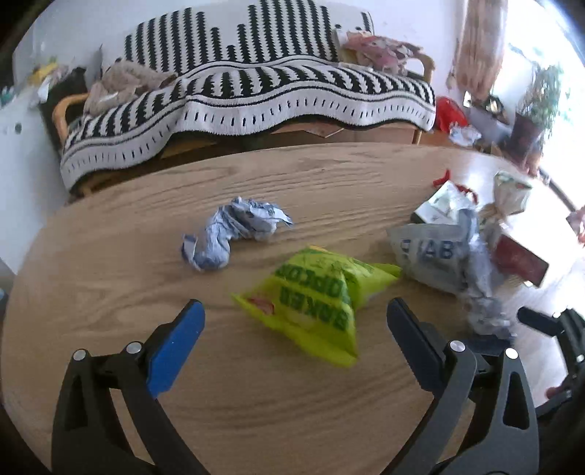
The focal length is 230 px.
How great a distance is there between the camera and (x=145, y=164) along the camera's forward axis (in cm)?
62.9

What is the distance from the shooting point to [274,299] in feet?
0.396

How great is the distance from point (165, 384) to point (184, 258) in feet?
0.392

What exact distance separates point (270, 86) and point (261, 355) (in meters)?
0.741

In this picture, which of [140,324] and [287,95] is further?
[287,95]

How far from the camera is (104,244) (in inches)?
7.51

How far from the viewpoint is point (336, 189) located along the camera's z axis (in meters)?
0.245

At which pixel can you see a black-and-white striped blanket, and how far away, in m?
(248,91), 0.599 m

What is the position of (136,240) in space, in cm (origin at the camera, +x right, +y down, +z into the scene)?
(-16.5, 0.4, 19.6)

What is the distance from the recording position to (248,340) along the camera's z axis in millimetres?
140

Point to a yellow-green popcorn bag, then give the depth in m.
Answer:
(318, 292), 0.110 m

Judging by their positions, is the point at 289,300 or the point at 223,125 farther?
the point at 223,125

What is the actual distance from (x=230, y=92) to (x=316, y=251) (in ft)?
2.222

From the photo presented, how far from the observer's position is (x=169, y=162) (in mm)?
660

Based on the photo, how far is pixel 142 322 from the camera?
0.462 ft

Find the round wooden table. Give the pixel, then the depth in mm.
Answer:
(109,277), 165 mm

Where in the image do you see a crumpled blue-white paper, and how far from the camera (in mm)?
(234, 234), 180 mm

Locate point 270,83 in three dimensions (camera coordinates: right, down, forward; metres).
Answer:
(-0.074, -0.501, 0.611)

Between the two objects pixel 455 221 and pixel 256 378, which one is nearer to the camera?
pixel 256 378

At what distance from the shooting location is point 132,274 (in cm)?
16.9

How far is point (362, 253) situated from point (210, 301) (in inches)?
5.14
